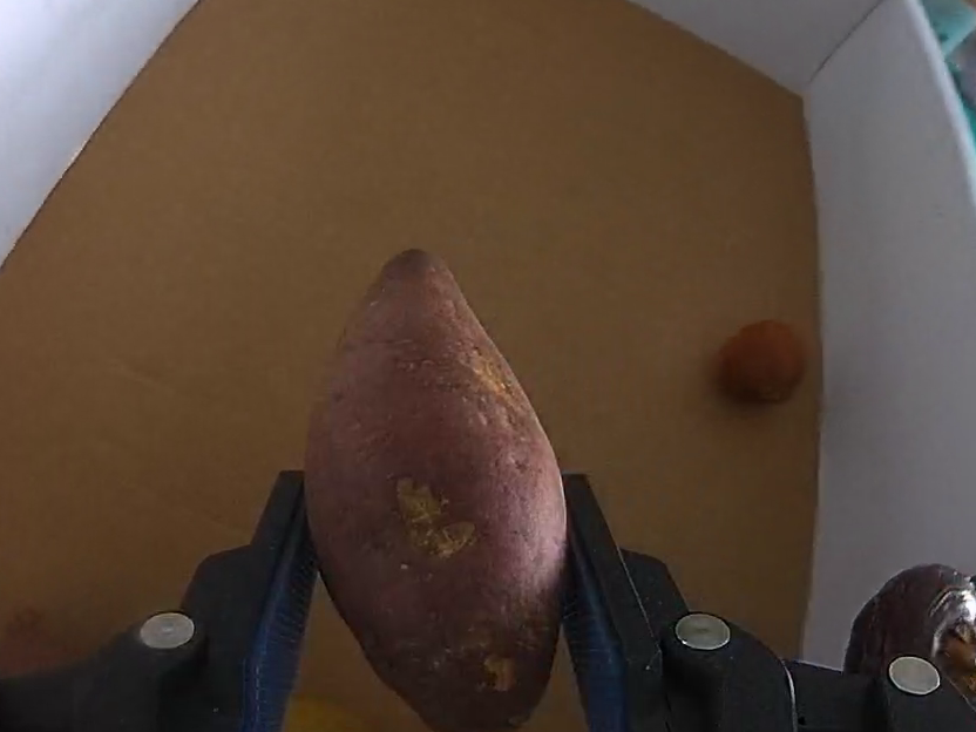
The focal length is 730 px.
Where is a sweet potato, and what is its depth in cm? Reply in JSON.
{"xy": [434, 493], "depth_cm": 8.9}
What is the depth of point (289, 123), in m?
0.237
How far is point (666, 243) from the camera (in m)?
0.266
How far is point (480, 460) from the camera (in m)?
0.092
